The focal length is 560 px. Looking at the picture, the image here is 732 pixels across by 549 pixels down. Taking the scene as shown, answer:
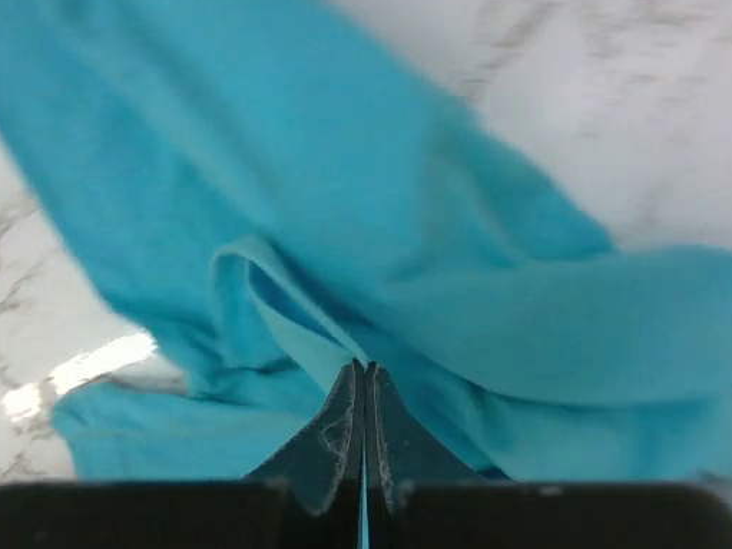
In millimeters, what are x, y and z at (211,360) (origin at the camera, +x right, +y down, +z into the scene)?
(-64, 36, 230)

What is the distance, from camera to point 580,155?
9.65 inches

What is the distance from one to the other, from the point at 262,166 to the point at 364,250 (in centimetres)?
4.5

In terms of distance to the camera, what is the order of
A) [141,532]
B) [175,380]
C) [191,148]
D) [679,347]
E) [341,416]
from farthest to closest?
[175,380] > [679,347] > [191,148] > [341,416] > [141,532]

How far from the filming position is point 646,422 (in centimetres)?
22.3

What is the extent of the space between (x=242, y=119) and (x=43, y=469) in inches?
6.89

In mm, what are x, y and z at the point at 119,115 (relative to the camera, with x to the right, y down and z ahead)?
(-95, -61, 218)

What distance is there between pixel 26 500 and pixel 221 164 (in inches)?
6.83

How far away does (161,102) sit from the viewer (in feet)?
0.643

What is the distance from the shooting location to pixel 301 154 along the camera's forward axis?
19.3cm

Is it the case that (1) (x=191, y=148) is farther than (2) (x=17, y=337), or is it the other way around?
(2) (x=17, y=337)

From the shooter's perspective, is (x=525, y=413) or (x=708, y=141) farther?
(x=708, y=141)

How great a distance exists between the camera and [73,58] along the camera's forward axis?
212mm

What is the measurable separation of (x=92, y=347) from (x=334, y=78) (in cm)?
14.8

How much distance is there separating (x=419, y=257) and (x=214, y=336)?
93mm

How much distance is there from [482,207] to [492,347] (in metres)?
0.054

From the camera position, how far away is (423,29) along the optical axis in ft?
0.752

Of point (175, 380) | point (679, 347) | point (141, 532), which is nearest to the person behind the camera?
point (141, 532)

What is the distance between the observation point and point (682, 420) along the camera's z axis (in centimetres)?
22.4

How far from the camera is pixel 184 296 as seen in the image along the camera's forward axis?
9.12 inches

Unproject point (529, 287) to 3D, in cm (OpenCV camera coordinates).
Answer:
(6.2, 0.5, 21.3)

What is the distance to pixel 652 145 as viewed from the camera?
9.78 inches
